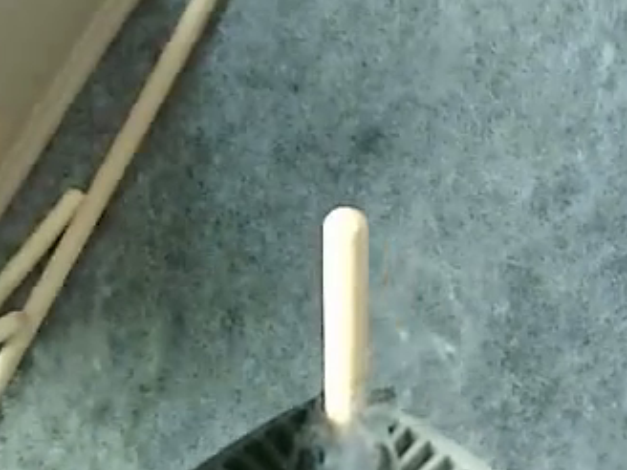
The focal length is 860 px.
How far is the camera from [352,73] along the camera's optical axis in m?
0.21

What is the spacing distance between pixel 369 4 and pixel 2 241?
4.60 inches

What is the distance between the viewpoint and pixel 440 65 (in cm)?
20.8

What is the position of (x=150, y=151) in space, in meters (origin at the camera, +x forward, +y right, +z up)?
(0.230, -0.042, 0.021)

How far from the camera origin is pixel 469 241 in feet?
0.67

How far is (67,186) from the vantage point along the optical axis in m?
0.24

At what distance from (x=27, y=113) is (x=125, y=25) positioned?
0.03 meters

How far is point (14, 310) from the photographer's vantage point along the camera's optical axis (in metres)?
0.24

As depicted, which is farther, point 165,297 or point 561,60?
point 165,297

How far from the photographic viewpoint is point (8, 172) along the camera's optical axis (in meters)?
0.23

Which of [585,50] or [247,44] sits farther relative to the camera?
[247,44]

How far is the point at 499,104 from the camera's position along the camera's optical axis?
204 mm

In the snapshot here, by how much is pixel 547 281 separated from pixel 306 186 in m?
0.06

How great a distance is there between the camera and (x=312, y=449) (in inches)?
4.83

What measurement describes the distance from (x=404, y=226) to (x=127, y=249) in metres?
0.07

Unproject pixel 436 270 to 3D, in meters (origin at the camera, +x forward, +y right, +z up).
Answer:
(0.206, 0.030, -0.008)

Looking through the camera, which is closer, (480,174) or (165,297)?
(480,174)

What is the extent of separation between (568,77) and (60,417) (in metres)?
0.16

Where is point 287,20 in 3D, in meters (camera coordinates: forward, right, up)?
(0.221, -0.006, 0.054)

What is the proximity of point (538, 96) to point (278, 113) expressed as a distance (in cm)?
6.4

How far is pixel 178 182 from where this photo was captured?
0.23 metres
